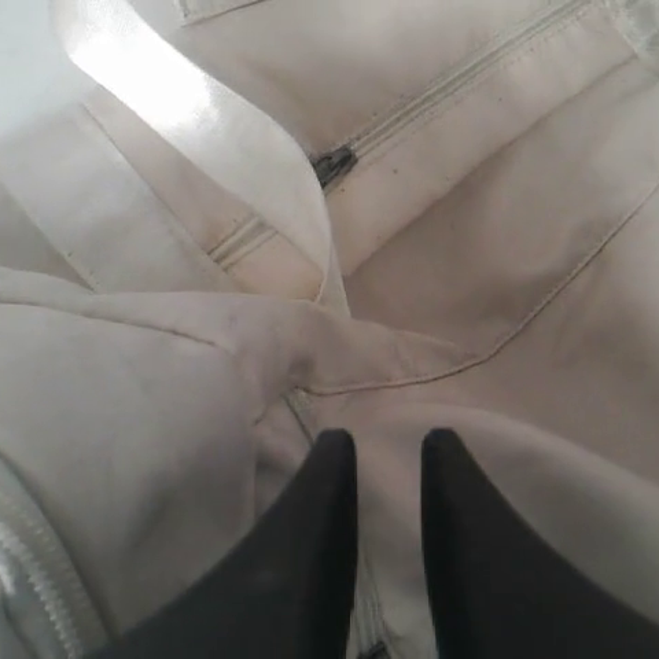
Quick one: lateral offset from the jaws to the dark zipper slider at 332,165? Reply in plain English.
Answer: 0.7 inches left.
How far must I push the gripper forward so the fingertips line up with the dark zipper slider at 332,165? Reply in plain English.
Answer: Approximately 6.2 inches.
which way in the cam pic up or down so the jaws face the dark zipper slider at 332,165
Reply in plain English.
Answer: That's a move up.
